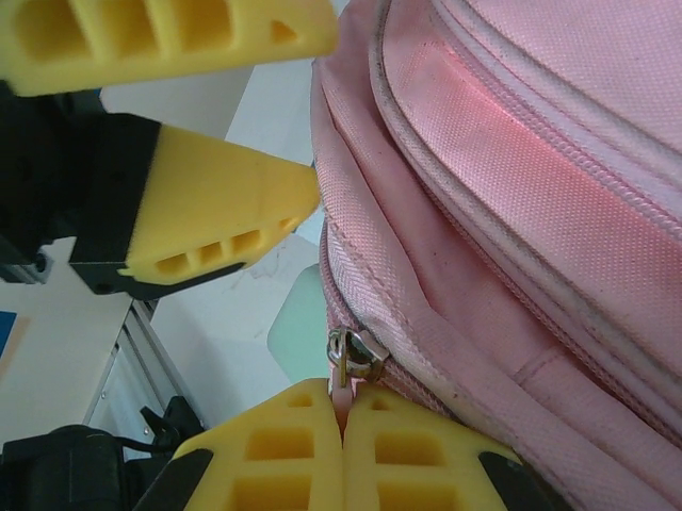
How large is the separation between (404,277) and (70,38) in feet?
0.235

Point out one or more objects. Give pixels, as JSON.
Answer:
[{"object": "student bag", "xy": [513, 212]}]

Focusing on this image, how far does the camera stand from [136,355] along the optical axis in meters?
0.534

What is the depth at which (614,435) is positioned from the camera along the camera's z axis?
0.071m

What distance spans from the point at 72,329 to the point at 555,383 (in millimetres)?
621

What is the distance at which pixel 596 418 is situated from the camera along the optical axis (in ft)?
0.238

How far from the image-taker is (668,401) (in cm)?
7.2

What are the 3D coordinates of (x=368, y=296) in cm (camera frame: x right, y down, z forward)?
(0.5, 0.8, 7.8)

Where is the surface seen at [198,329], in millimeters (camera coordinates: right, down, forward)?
(-147, 78, 439)

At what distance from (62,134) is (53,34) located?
64 mm

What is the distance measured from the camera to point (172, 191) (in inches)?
5.22

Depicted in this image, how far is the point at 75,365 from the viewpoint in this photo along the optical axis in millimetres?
570

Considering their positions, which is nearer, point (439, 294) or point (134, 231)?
point (439, 294)

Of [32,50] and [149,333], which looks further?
[149,333]

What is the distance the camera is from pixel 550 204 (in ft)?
0.253

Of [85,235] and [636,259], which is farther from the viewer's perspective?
[85,235]

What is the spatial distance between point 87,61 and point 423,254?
0.071 meters

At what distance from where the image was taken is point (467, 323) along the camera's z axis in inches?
3.25
